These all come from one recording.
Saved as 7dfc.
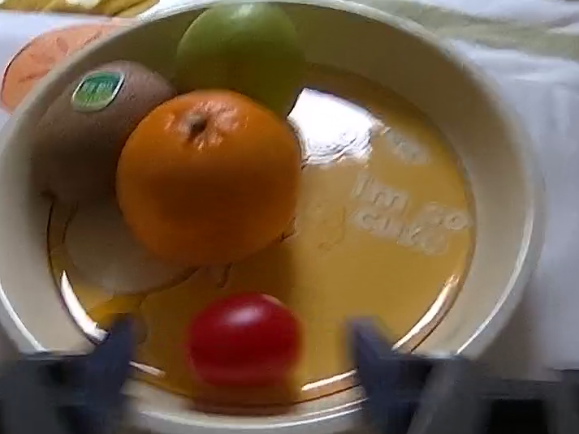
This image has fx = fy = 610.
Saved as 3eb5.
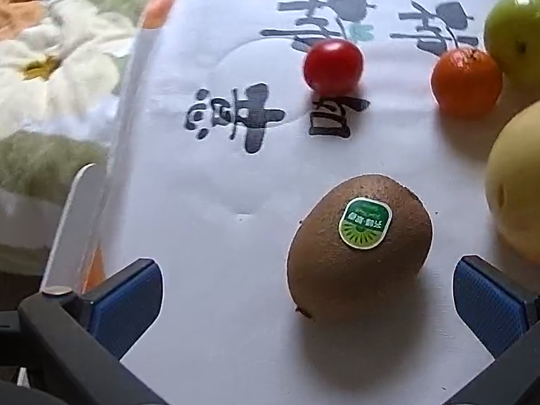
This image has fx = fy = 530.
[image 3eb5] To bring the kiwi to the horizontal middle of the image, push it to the left.
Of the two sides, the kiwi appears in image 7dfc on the left.
